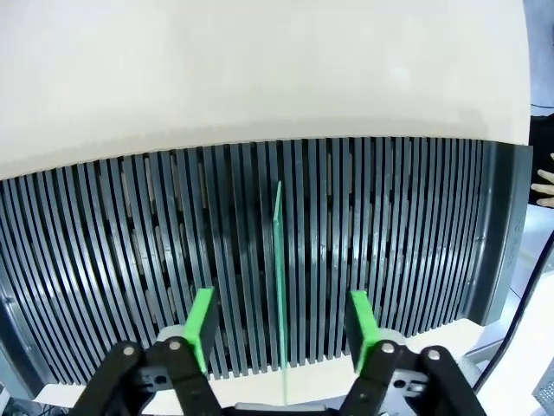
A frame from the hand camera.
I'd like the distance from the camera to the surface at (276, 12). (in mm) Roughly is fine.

The camera is 178 mm from the surface at (276, 12).

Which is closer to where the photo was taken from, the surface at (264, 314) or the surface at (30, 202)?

It's the surface at (30, 202).

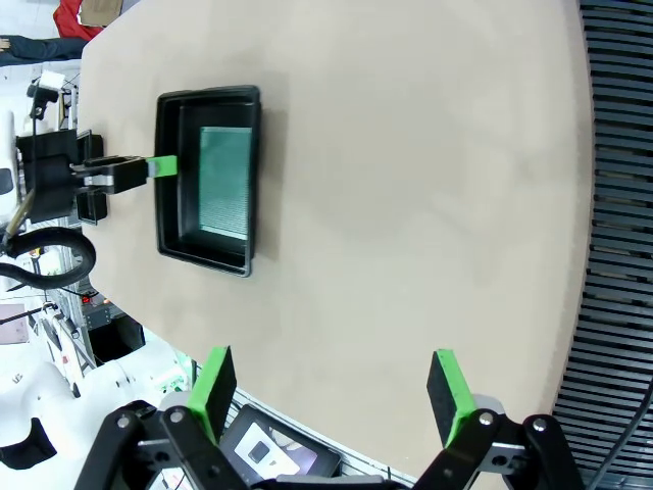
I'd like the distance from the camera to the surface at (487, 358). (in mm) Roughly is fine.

The camera is 271 mm from the surface at (487, 358).

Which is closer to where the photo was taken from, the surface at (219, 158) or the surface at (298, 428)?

It's the surface at (219, 158).

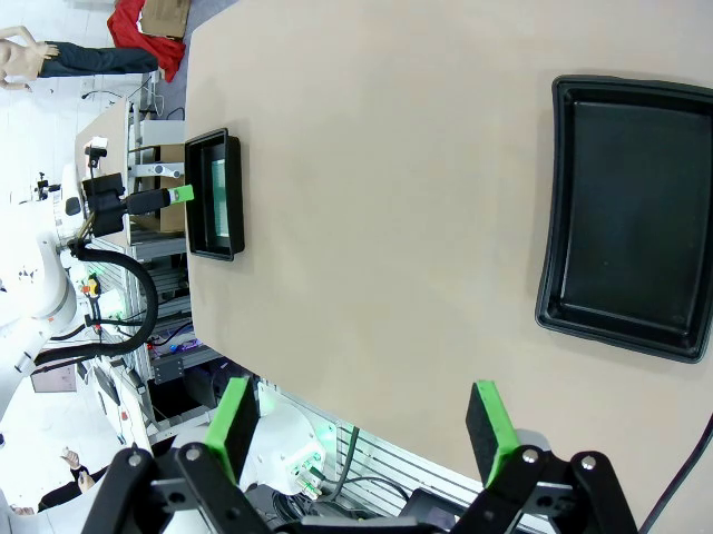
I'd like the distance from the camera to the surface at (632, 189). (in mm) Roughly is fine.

The camera is 243 mm from the surface at (632, 189).

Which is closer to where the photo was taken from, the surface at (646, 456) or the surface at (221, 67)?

It's the surface at (646, 456).

